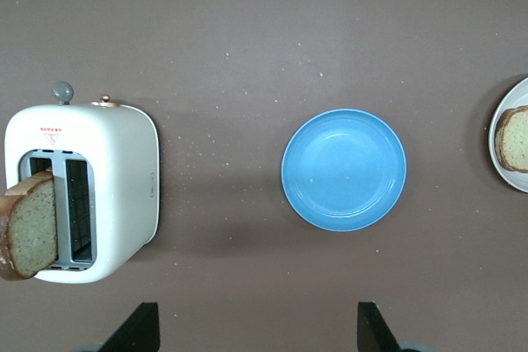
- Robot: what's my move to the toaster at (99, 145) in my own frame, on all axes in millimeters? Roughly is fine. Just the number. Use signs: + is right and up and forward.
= [-201, +84, +232]
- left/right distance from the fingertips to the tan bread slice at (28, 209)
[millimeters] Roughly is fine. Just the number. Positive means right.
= -261
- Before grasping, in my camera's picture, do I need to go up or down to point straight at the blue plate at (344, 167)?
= up
